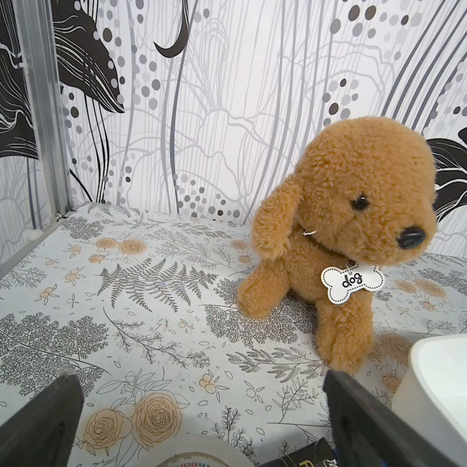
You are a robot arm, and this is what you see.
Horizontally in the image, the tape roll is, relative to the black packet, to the left.
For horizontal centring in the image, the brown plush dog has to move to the left.
